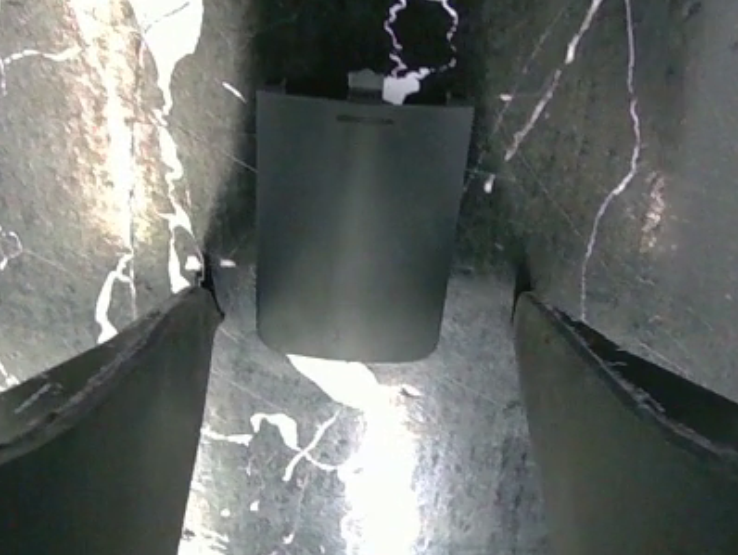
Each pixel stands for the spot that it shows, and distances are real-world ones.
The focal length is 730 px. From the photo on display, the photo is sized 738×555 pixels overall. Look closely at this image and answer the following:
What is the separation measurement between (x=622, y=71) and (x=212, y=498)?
138 mm

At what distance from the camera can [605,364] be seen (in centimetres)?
10.3

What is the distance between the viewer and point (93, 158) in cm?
13.6

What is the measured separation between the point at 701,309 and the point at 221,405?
107mm

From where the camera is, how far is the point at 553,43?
123 mm

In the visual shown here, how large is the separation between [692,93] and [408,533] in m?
0.126

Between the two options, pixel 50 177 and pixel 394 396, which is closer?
pixel 50 177

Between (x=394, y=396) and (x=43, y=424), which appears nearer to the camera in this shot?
(x=43, y=424)

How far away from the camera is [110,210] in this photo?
142 millimetres

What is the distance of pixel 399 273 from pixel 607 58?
0.178ft

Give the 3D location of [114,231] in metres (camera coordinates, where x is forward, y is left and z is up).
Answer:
(0.145, 0.051, 0.009)

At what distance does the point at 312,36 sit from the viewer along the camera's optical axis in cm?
12.3

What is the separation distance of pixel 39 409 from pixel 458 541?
0.440ft

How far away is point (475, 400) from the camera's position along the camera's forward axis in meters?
0.167

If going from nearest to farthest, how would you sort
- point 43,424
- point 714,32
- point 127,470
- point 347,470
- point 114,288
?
point 43,424 → point 127,470 → point 714,32 → point 114,288 → point 347,470

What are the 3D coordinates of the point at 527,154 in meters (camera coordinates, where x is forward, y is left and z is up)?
(0.134, -0.030, 0.023)

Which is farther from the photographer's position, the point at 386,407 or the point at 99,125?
the point at 386,407

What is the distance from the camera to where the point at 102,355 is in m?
0.105

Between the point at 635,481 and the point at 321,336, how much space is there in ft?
0.248

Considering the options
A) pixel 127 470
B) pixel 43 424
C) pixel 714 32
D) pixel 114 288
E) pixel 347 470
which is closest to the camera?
pixel 43 424

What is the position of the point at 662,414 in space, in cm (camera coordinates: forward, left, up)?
(8.7, -3.5, -1.6)

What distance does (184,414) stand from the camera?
132 mm

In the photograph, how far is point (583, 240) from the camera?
0.473ft
